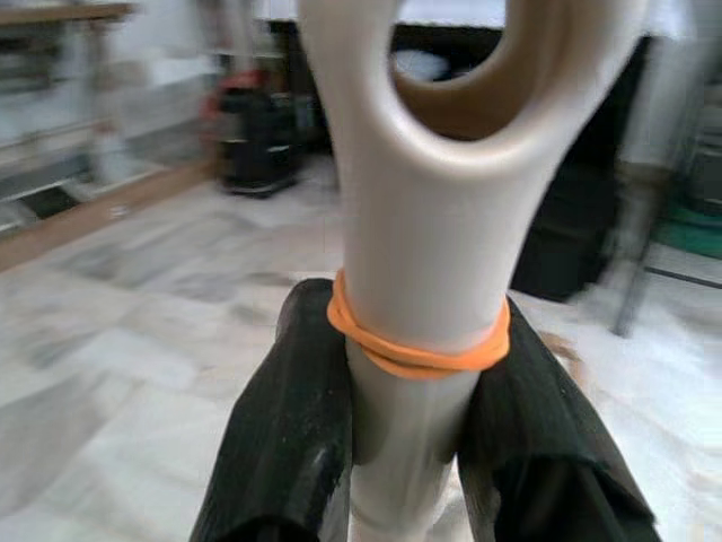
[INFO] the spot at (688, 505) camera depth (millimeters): 861
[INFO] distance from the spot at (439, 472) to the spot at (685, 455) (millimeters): 1127
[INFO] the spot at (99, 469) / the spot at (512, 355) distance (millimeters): 1084
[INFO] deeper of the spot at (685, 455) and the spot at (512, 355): spot at (685, 455)
